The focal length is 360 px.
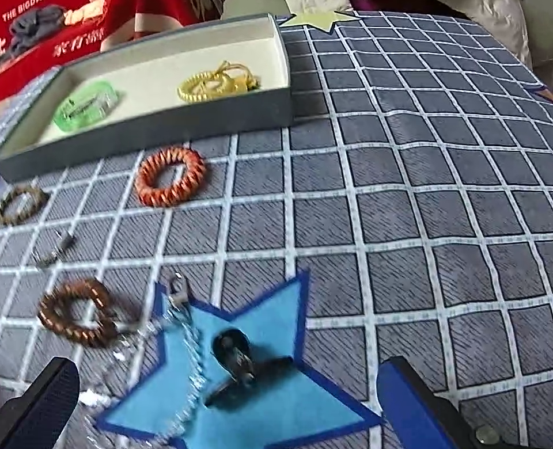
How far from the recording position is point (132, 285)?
0.192 meters

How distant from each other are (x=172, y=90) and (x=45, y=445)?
337 millimetres

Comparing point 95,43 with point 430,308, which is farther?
point 95,43

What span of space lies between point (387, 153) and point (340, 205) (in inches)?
2.41

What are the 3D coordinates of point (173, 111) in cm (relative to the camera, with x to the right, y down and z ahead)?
(-7.4, -8.6, 24.8)

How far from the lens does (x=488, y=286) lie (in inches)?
6.60

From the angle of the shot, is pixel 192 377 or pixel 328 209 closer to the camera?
pixel 192 377

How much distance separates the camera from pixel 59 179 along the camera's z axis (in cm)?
27.0

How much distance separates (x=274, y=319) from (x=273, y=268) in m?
0.030

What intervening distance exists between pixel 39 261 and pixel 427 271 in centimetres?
25.2

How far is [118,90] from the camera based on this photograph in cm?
35.9

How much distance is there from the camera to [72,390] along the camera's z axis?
0.281ft

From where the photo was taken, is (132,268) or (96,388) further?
(132,268)

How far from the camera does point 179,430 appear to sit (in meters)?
0.138

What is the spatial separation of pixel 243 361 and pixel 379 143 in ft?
0.591

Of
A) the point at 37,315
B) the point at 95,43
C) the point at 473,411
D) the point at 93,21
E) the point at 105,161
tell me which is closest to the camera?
the point at 473,411

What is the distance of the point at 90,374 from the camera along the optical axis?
15.7 cm

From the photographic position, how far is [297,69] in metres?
0.335

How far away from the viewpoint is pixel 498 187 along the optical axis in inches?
8.34

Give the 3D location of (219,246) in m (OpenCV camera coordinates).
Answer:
(-0.033, 0.013, 0.203)

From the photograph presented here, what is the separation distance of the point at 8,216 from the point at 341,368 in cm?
29.3

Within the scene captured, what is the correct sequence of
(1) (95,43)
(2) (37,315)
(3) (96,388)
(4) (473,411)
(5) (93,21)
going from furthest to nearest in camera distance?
(5) (93,21), (1) (95,43), (2) (37,315), (3) (96,388), (4) (473,411)

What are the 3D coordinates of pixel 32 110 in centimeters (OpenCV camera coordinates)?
(-27.6, -14.2, 32.6)
